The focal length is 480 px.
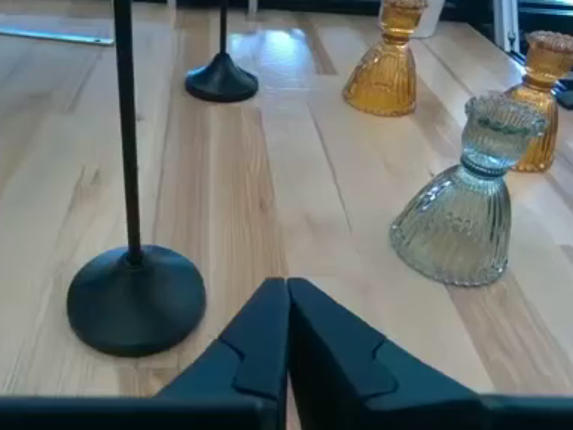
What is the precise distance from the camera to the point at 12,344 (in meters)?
0.217

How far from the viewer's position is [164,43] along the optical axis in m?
0.536

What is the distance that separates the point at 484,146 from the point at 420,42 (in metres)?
0.426

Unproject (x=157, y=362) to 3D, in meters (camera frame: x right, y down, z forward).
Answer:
(-0.061, 0.069, 0.221)

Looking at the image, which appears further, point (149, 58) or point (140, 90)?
point (149, 58)

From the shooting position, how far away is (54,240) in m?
0.273

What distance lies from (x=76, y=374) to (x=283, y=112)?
295mm

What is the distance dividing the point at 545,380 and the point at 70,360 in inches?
9.04

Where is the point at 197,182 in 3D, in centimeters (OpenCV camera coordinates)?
(-6.4, -2.3, 33.8)

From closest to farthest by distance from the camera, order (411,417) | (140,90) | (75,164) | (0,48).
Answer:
(411,417)
(75,164)
(140,90)
(0,48)

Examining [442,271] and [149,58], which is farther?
[149,58]

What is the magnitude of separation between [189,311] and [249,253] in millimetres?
62

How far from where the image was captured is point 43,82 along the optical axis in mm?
430

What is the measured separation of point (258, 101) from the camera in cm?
44.7

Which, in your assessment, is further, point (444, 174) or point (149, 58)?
point (149, 58)

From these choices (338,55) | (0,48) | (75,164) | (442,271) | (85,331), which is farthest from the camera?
(338,55)

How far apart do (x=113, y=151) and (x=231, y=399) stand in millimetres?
350

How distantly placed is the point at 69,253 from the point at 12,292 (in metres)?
0.038

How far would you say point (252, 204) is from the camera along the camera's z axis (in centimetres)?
32.5

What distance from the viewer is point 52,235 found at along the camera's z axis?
0.277 metres

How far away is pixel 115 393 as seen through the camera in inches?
8.09

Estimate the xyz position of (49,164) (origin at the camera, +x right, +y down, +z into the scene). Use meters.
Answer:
(-0.170, -0.036, 0.331)

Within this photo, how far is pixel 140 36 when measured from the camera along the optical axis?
0.549 m
